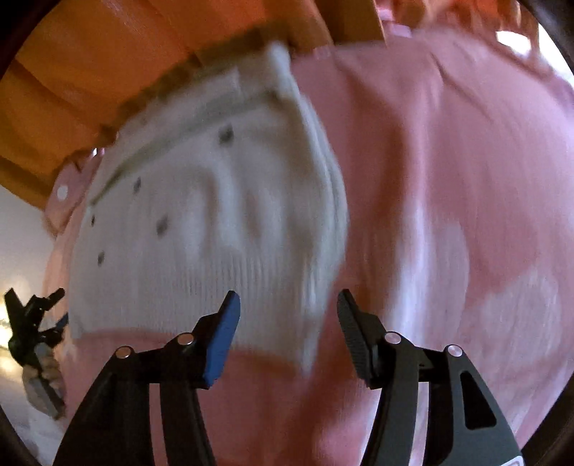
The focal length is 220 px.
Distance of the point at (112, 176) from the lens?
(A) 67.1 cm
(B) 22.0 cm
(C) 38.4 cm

(C) 38.4 cm

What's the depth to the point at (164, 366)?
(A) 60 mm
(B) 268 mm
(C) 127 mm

(A) 60 mm

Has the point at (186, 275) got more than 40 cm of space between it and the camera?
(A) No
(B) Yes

(A) No

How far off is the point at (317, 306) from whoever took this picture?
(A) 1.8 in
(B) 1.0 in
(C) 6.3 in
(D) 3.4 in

(C) 6.3 in

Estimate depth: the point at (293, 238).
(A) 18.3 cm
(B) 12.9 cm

(A) 18.3 cm

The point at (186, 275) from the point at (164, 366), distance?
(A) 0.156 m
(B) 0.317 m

(A) 0.156 m

